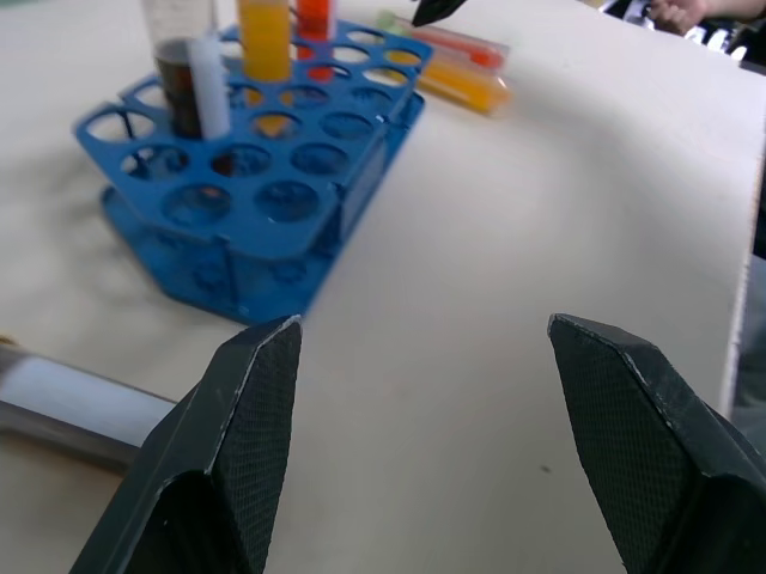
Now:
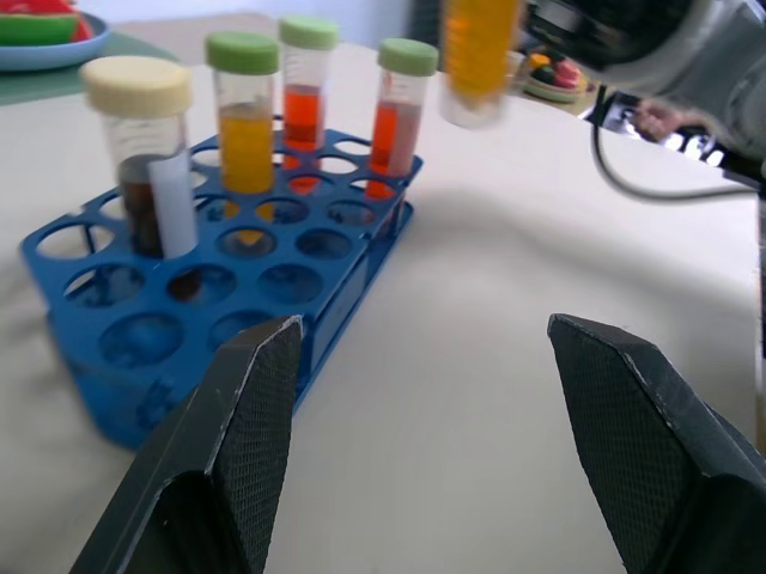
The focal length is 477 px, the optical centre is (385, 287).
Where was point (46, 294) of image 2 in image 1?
[104, 171]
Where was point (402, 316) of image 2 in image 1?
[417, 197]
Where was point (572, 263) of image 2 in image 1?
[578, 150]
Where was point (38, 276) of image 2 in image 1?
[94, 156]
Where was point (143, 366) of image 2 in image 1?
[199, 226]
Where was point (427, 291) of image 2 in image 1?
[440, 175]
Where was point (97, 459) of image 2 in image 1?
[164, 312]
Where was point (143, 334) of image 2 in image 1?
[193, 203]
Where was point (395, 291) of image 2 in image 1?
[410, 176]
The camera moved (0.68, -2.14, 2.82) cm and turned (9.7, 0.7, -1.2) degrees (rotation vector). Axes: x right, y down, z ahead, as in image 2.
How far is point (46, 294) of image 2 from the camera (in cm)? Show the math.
Match in image 1: (104, 171)
Lens distortion: too large to triangulate
Depth ~ 18.1 cm
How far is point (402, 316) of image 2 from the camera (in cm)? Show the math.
Match in image 1: (417, 197)
Lens distortion: small
Without the rotation = (417, 197) rotated by (-9.7, -0.7, 1.2) degrees = (412, 279)
Shift in y = 279 - 316 = -37 px
Pixels from centre = 279 - 287 = -8 px
Depth = (focal length * move down - pixels from centre * move ahead) / shift = (477 * (-2.14) - (-8) * 2.82) / (-37) = (-1020.78 - (-22.56)) / (-37) = -998.22 / (-37) = 27.0 cm
